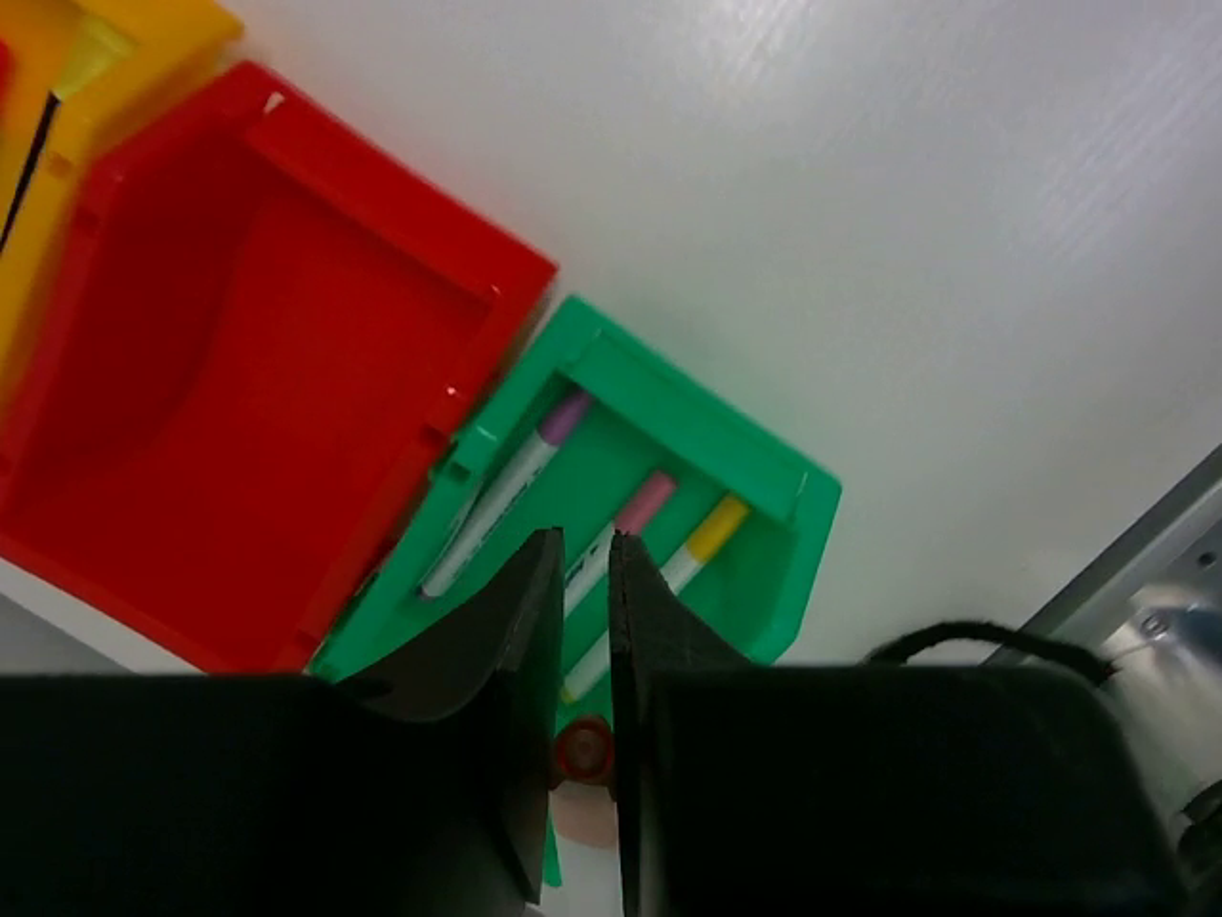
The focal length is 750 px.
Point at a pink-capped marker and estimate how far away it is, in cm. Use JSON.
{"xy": [655, 491], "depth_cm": 29.3}
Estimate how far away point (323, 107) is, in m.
0.267
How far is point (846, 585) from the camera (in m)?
0.314
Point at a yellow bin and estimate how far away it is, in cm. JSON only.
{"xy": [121, 71], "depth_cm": 21.2}
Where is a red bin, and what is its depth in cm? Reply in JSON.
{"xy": [281, 319], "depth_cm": 29.4}
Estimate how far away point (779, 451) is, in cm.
26.4
